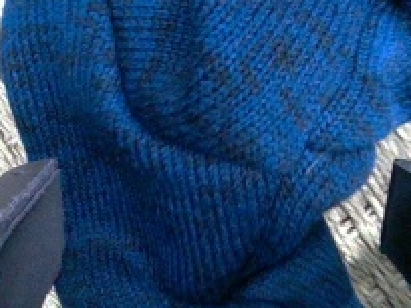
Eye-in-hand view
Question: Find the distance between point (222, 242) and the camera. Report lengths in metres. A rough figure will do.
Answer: 0.11 metres.

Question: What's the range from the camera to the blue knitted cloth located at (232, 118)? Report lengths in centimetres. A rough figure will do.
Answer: 10 centimetres.

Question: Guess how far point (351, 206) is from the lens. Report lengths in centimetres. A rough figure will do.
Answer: 18 centimetres.

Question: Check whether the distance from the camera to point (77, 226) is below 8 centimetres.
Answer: No.

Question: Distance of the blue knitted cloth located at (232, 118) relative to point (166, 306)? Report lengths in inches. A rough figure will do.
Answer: 2 inches.

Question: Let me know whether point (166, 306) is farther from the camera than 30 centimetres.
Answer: No.

